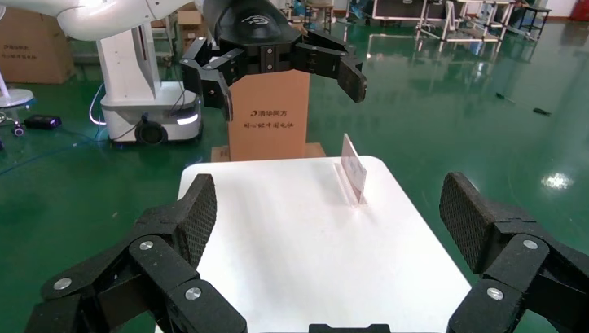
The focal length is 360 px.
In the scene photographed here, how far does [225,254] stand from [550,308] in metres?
0.660

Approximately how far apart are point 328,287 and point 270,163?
424 mm

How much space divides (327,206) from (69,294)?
0.749 m

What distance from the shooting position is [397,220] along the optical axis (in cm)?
77.8

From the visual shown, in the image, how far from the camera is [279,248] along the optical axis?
71.7cm

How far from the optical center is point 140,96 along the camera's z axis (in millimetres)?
1899

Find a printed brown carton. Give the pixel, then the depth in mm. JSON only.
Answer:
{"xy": [270, 117], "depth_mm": 1587}

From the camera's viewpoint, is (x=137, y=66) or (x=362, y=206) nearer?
(x=362, y=206)

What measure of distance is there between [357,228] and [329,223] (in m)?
0.061

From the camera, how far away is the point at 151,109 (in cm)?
192.4

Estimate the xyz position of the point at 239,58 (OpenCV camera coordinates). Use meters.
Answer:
(-0.045, -0.091, 0.300)

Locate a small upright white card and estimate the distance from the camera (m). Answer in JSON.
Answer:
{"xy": [353, 167], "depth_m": 0.867}

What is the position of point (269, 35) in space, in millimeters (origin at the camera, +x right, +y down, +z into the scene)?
(-22, -114, 310)

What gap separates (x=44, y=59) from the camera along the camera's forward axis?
2.882 m

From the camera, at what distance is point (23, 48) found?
283.1 cm

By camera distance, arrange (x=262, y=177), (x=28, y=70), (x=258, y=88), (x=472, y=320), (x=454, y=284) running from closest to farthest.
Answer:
1. (x=472, y=320)
2. (x=454, y=284)
3. (x=262, y=177)
4. (x=258, y=88)
5. (x=28, y=70)

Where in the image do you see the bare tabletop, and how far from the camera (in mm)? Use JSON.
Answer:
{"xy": [286, 237], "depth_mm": 742}

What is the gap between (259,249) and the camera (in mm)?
715

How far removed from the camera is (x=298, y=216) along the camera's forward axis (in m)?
0.795

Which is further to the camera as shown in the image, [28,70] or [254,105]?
[28,70]
